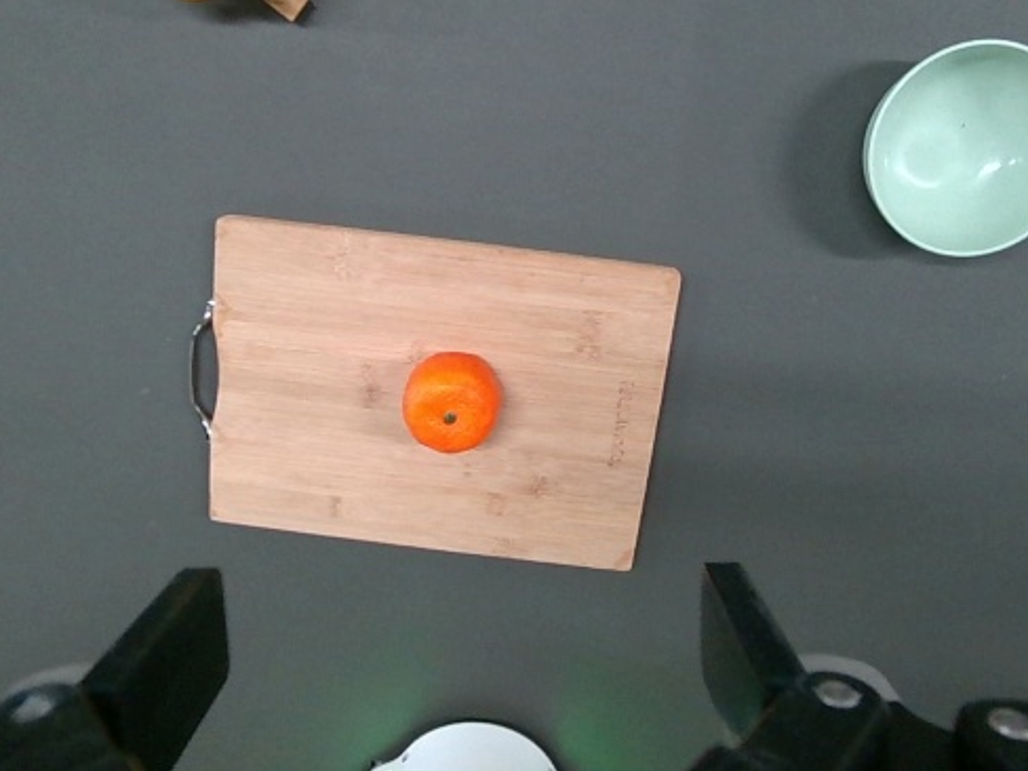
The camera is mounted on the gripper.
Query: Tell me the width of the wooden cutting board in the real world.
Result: Roughly 324 mm
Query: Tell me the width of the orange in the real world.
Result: Roughly 66 mm
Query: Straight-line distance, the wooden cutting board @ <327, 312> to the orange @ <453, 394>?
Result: Roughly 117 mm
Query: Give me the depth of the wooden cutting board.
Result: Roughly 589 mm
